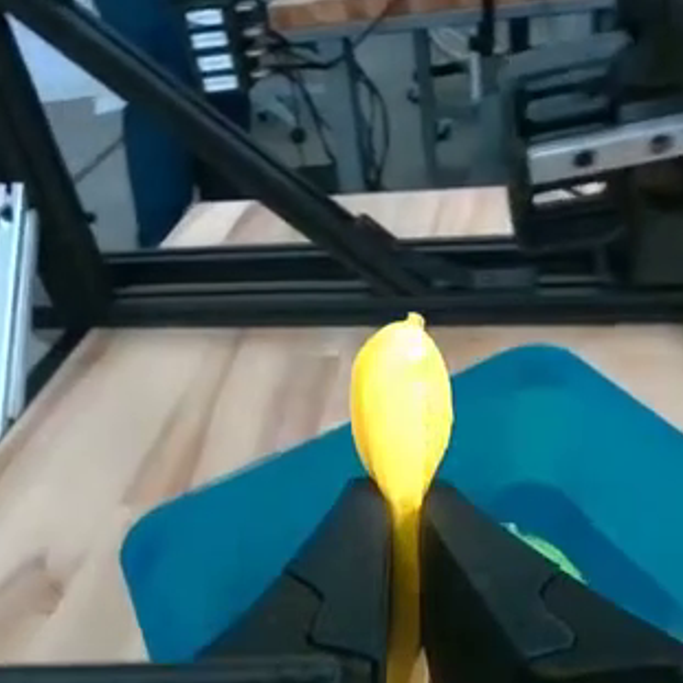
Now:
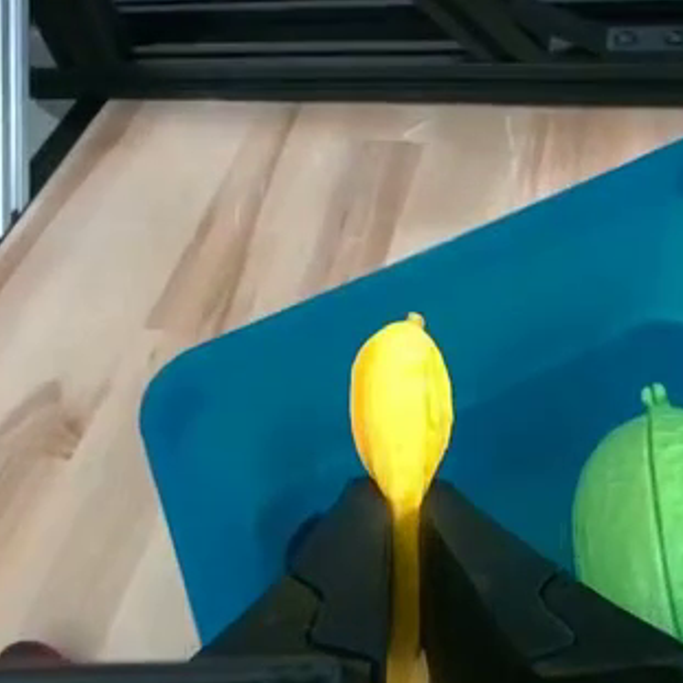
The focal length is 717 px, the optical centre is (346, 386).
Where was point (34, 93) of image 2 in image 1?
[34, 324]
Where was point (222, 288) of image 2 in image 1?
[183, 471]
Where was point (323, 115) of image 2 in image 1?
[263, 337]
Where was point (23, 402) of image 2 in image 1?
[13, 570]
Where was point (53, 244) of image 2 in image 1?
[43, 443]
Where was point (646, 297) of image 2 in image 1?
[508, 461]
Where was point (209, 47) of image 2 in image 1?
[175, 288]
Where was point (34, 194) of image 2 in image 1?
[27, 404]
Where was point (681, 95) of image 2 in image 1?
[534, 316]
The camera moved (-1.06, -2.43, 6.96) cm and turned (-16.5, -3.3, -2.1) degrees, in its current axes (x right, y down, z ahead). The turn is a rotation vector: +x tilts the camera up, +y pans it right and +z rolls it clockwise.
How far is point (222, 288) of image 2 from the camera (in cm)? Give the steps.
Same point in image 1: (183, 471)
Lens distortion: small
With the camera's turn undone = (183, 471) rotated by (16.5, 3.3, 2.1) degrees = (226, 258)
Disparity in y = 258 - 288 = -30 px
Pixels from centre = 258 - 386 = -128 px
Depth = (focal length × move down - pixels from centre × move ahead) / disparity = (717 × (-2.43) - (-128) × 6.96) / (-30) = (-1742.31 - (-890.88)) / (-30) = -851.43 / (-30) = 28.4 cm
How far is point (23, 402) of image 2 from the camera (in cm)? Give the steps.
Same point in image 1: (13, 570)
Lens distortion: small
With the camera's turn undone = (13, 570) rotated by (16.5, 3.3, 2.1) degrees = (68, 347)
Disparity in y = 347 - 402 = -55 px
Pixels from centre = 347 - 386 = -39 px
Depth = (focal length × move down - pixels from centre × move ahead) / disparity = (717 × (-2.43) - (-39) × 6.96) / (-55) = (-1742.31 - (-271.44)) / (-55) = -1470.87 / (-55) = 26.7 cm
